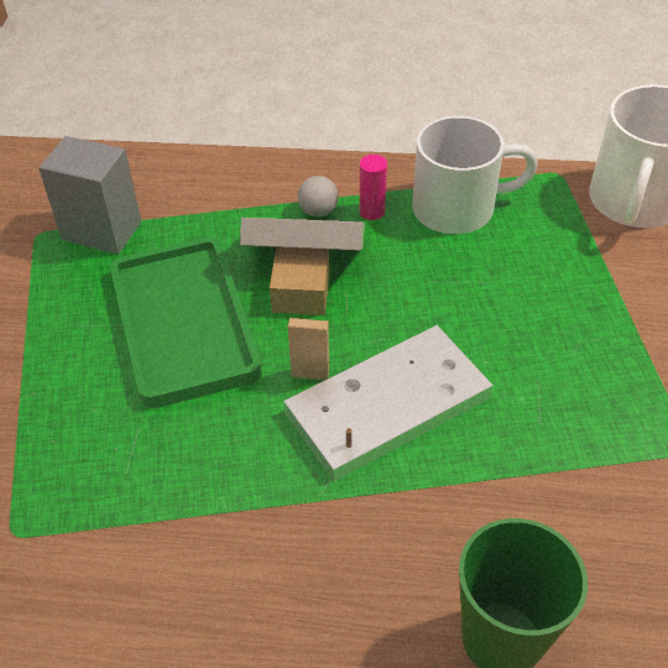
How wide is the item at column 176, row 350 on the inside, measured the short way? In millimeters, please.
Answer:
92mm.
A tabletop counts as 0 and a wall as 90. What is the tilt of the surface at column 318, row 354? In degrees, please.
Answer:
90°.
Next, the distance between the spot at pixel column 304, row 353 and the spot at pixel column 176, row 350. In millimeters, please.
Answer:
120mm.
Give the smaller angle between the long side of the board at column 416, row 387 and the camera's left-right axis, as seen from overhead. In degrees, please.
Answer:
32°.
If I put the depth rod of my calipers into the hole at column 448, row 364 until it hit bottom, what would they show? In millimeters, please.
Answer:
6mm.
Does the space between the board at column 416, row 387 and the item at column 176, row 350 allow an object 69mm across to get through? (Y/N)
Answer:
N.
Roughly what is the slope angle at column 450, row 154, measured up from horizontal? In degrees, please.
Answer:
90°.
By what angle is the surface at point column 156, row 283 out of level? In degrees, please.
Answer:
0°.
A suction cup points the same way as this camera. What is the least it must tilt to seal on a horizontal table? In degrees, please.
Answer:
40°.
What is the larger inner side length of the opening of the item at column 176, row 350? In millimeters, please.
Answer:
157mm.
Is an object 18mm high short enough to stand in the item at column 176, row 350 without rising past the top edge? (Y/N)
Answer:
N.
